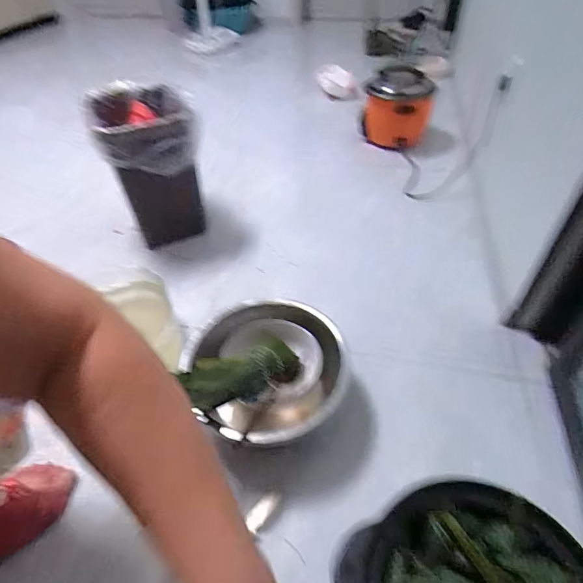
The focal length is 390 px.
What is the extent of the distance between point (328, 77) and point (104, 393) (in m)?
2.236

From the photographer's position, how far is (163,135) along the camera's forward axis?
2.772 ft

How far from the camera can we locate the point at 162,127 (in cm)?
83.7

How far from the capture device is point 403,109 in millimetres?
1420

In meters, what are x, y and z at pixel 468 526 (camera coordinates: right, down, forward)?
(0.212, 0.283, 0.471)

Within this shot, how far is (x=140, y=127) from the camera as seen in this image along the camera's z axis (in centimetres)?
83.8

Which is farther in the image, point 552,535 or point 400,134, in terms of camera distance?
point 400,134

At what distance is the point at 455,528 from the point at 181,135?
84.7cm

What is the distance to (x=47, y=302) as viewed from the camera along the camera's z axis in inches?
9.11

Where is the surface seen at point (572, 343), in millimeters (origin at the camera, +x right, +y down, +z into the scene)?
(523, 96, 731)

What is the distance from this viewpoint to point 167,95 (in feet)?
3.304

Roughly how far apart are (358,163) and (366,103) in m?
0.230

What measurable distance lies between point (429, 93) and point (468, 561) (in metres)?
1.390

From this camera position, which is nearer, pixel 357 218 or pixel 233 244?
pixel 233 244

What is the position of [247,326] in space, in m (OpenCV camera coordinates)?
(-0.082, 0.065, 0.729)

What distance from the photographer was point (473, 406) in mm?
765

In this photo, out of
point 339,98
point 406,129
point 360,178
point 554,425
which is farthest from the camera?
point 339,98

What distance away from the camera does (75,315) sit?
0.239 metres

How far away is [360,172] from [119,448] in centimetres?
156.1

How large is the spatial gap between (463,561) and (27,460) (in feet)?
1.921

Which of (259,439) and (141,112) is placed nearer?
(259,439)

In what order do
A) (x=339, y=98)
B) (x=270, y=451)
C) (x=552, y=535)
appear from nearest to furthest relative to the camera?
(x=552, y=535), (x=270, y=451), (x=339, y=98)

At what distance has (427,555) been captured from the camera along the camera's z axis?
1.479ft
